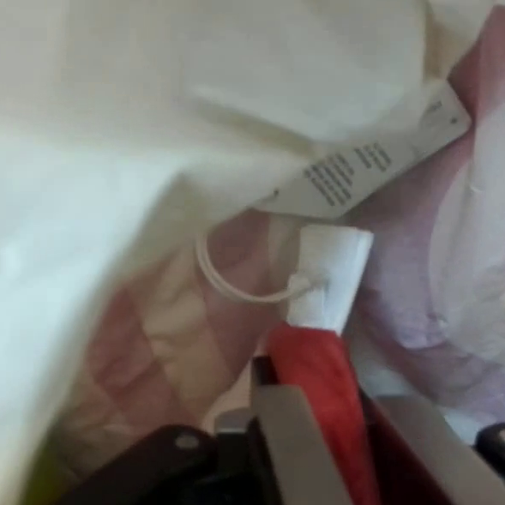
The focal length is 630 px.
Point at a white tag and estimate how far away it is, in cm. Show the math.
Pixel: (339, 265)
Edges: (297, 270), (358, 284)
Size in pixels = √((358 − 297)² + (284 − 270)²) = 63 px
True size ≈ 1.7 cm
Depth = focal length × true size ÷ size in pixels = 630 × 1.7 ÷ 63 = 17.0 cm
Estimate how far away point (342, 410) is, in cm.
13.3
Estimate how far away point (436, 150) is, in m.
0.16
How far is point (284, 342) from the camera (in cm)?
14.8
